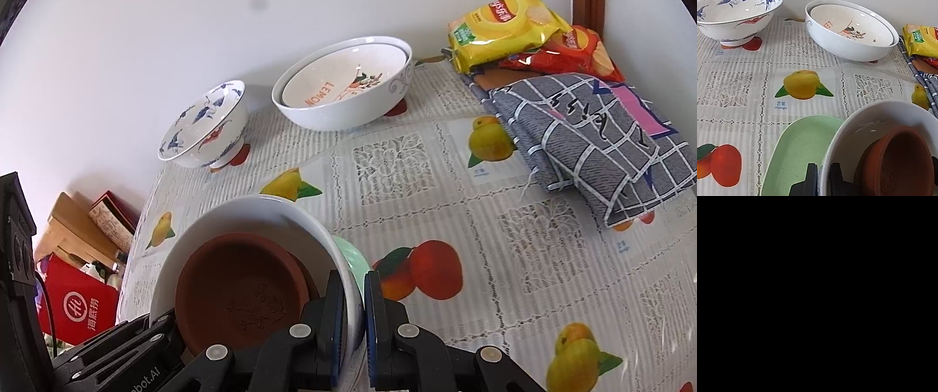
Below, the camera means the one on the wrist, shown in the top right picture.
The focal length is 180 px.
As the crow flies, the white bowl near (886, 119) to the point at (818, 4) is 0.333 metres.
Of the green plate near (797, 153) and the blue-patterned footed bowl near (737, 13), the one farther from the camera is the blue-patterned footed bowl.
For the brown clay dish near (900, 171) versus the fruit-print cloth near (711, 96), the deeper object is the fruit-print cloth.
The point at (798, 13) is at a depth of 0.410 metres.
